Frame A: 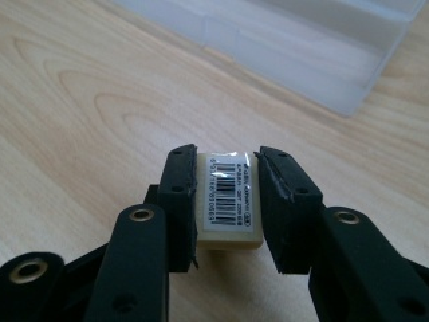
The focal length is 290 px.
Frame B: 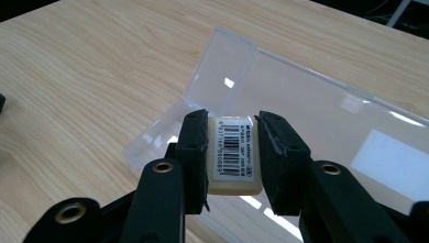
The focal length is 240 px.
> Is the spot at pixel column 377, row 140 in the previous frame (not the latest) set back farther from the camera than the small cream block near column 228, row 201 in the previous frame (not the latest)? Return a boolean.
True
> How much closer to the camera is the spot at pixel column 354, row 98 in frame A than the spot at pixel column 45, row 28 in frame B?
15.5 cm.
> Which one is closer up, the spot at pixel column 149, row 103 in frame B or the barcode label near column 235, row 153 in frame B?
The barcode label near column 235, row 153 in frame B.
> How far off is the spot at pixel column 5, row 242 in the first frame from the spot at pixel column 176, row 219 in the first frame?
About 8.1 cm.
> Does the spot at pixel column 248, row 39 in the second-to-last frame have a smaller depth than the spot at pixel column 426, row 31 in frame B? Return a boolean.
True
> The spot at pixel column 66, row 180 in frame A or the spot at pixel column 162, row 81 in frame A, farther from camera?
The spot at pixel column 162, row 81 in frame A.
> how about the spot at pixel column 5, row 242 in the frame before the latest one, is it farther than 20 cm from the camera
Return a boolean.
False
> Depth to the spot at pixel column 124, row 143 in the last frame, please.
About 21.3 cm.
